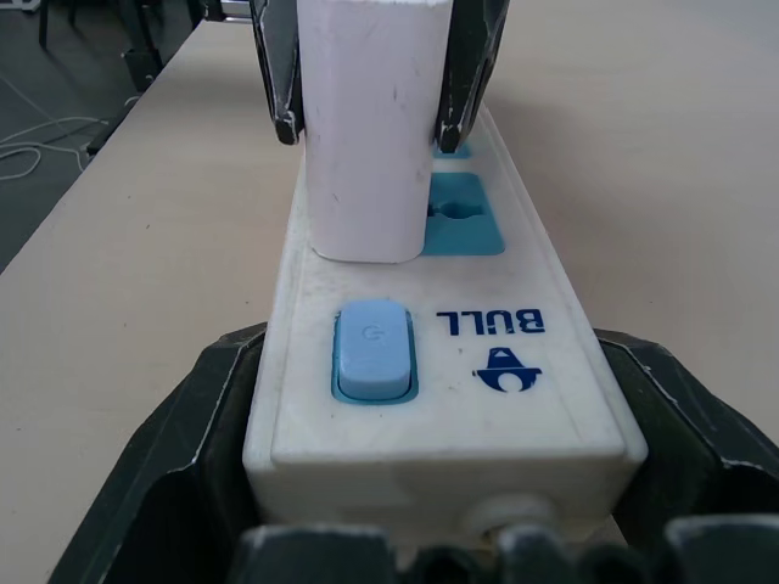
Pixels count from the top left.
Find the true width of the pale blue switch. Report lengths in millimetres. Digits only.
11
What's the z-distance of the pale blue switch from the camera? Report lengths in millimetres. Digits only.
73
